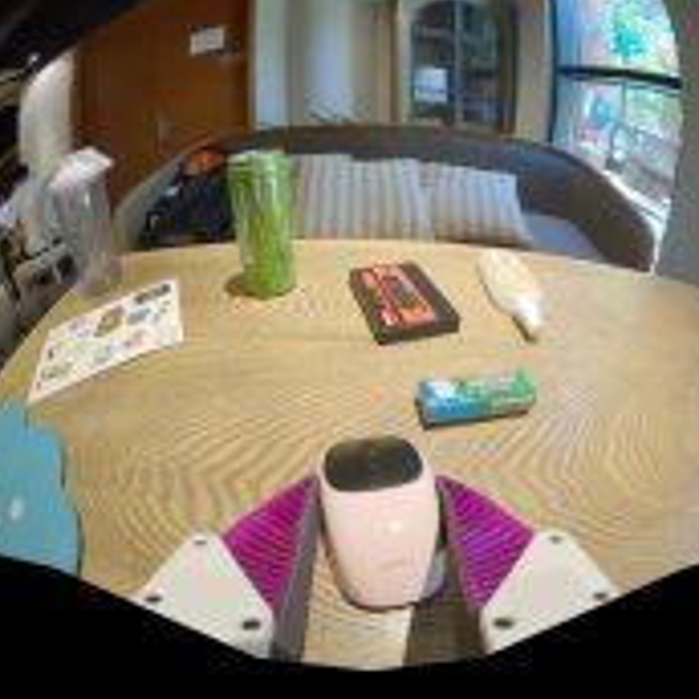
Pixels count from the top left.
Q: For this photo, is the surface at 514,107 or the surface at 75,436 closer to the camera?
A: the surface at 75,436
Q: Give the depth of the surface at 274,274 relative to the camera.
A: 358 mm
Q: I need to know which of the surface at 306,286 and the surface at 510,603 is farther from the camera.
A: the surface at 306,286
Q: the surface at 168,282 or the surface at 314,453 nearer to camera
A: the surface at 314,453
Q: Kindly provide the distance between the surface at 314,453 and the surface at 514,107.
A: 2586 mm
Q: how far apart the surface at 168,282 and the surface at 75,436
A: 251 mm
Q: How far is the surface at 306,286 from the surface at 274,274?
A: 43 mm
